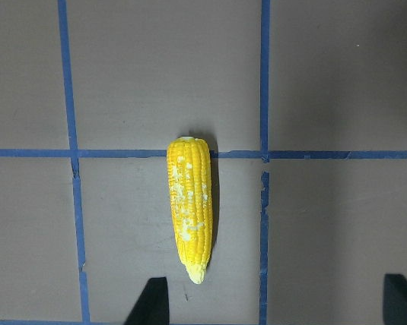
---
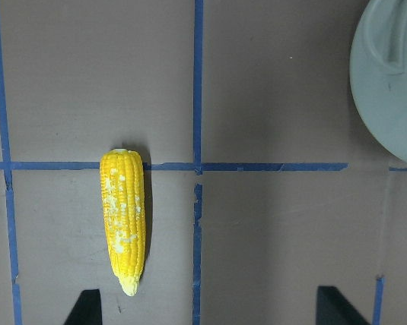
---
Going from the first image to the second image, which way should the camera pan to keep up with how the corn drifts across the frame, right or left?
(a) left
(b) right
a
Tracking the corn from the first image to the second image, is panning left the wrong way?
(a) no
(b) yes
a
